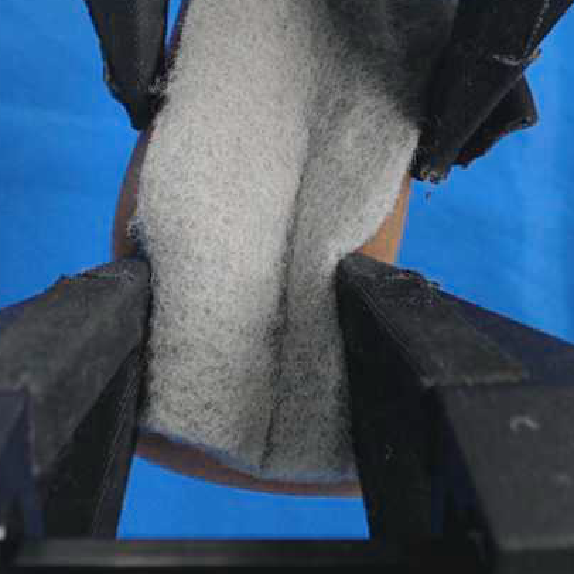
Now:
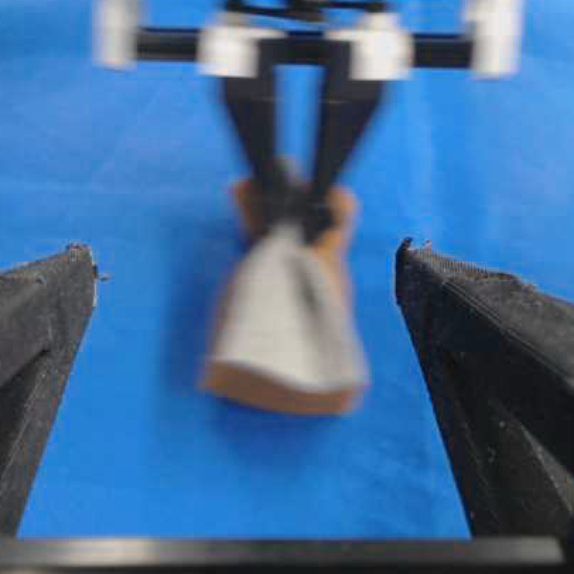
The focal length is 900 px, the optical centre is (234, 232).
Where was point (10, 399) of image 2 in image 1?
on the gripper
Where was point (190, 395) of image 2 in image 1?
hidden
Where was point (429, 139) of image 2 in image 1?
[558, 77]
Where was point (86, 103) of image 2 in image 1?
out of view
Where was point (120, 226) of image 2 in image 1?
hidden
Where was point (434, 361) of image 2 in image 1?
on the gripper
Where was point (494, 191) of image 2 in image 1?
out of view
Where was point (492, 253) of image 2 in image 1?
out of view
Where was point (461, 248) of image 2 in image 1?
out of view
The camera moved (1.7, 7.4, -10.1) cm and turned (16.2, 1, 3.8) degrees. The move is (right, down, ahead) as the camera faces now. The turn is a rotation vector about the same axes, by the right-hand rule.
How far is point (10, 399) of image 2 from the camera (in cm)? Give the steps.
Match in image 1: it moves with the camera, so can't triangulate
Depth ≈ 13.9 cm
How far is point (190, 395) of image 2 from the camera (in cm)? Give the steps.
Match in image 1: hidden, so can't triangulate
Depth ≈ 35.5 cm
